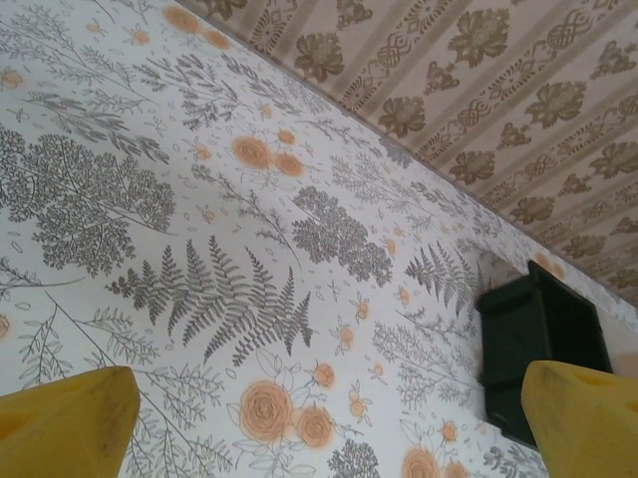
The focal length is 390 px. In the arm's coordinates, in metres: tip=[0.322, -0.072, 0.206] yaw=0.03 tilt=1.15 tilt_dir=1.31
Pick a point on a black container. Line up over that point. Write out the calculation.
Black container: at (534, 319)
Going straight down, the gripper lands at: (150, 457)
Gap right in the image ≈ 0.322 m
Gap up in the image ≈ 0.131 m
Image right, in the arm's axes = (cos(yaw), sin(yaw)) = (cos(0.03), sin(0.03)) = (1.000, 0.030)
Image up, in the arm's axes = (-sin(yaw), cos(yaw)) = (-0.030, 1.000)
Move = gap right × image right + gap up × image up = 0.322 × (1.000, 0.030) + 0.131 × (-0.030, 1.000) = (0.318, 0.141) m
Goal = tip + move = (0.322, -0.072) + (0.318, 0.141) = (0.640, 0.069) m
Length of the move = √(0.318² + 0.141²) = 0.348 m
Lined up already (within 0.02 m)? 0.348 ≥ 0.02, so no
